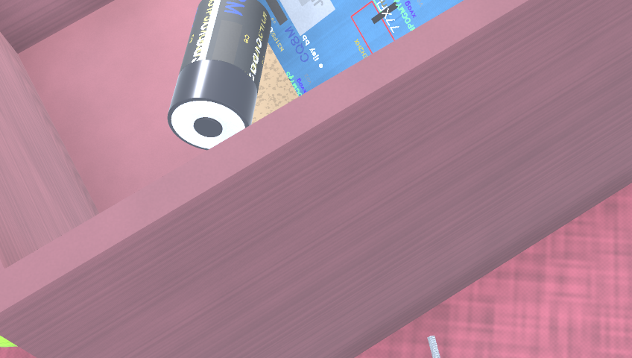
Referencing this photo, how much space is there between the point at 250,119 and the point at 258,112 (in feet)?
0.250

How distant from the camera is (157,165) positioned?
0.507 metres

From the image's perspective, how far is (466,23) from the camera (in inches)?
10.09

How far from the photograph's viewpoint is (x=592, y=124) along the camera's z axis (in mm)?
363

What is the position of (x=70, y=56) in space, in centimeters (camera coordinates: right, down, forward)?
(-15.7, -7.9, 55.3)

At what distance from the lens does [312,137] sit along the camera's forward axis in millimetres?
252

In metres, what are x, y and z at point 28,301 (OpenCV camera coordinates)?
(-0.080, 0.034, 0.240)

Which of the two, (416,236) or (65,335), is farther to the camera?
(416,236)

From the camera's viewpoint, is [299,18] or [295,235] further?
[299,18]

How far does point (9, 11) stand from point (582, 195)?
355 mm

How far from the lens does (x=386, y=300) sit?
39.9 centimetres

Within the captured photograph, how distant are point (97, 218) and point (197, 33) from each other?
0.427 ft

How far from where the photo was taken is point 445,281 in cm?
42.3

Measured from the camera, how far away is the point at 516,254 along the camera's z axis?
17.74 inches

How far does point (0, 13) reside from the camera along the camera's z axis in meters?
0.529

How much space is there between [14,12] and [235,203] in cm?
33.8

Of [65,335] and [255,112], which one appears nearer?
[65,335]
